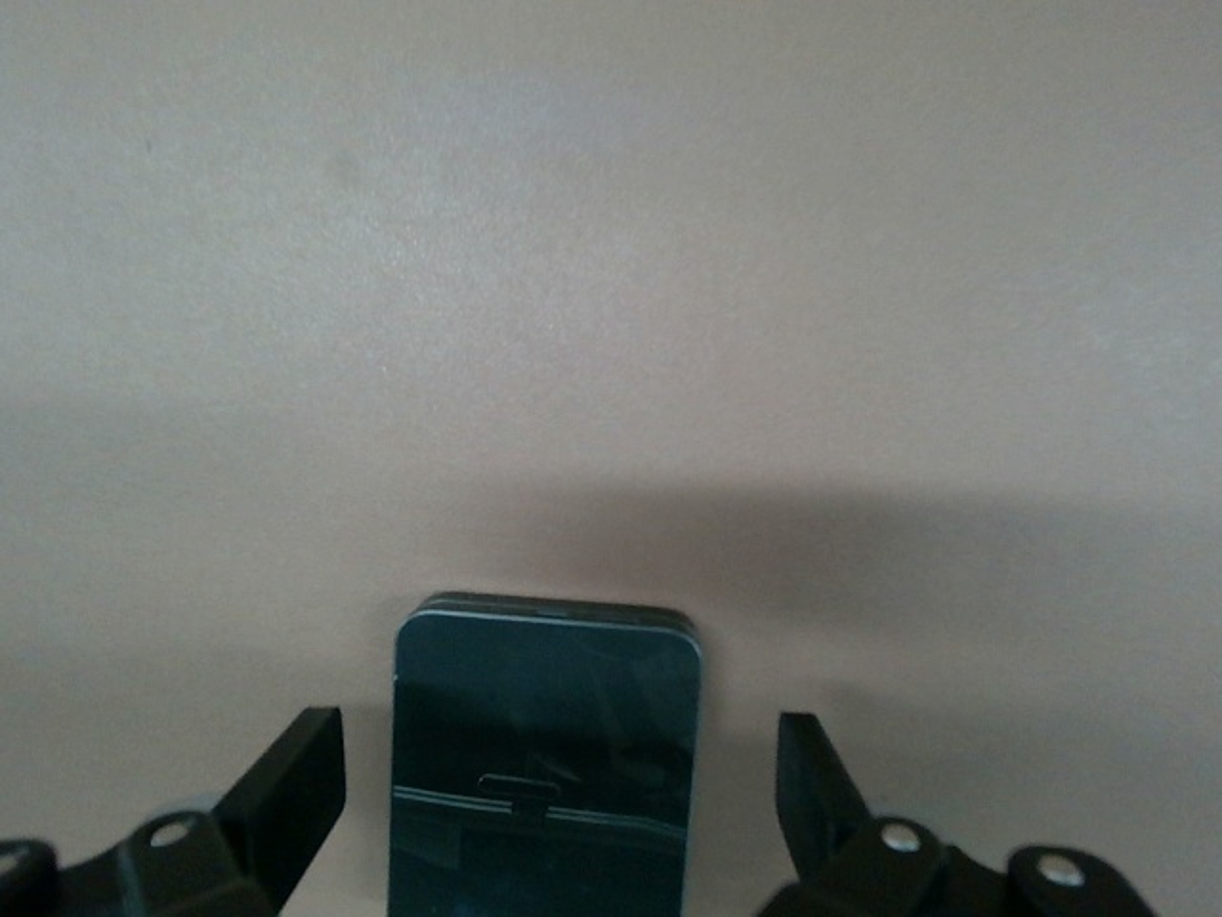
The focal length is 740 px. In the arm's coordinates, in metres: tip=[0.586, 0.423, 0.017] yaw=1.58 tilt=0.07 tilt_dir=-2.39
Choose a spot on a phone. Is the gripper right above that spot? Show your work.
Phone: pixel (545, 755)
Where the gripper would land: (570, 718)
Gap right in the image: about -0.006 m
Gap up in the image: about -0.009 m
Image right, in the arm's axes = (cos(yaw), sin(yaw)) = (cos(1.58), sin(1.58)) = (-0.009, 1.000)
Image up, in the arm's axes = (-sin(yaw), cos(yaw)) = (-1.000, -0.009)
Move = gap right * image right + gap up * image up = -0.006 * (-0.009, 1.000) + (-0.009) * (-1.000, -0.009) = (0.009, -0.006) m
Target = tip + move = (0.586, 0.423) + (0.009, -0.006) = (0.595, 0.417) m
Length of the move = sqrt(0.009^2 + (-0.006)^2) = 0.011 m
Lined up (within 0.02 m)? 0.011 < 0.02, so yes
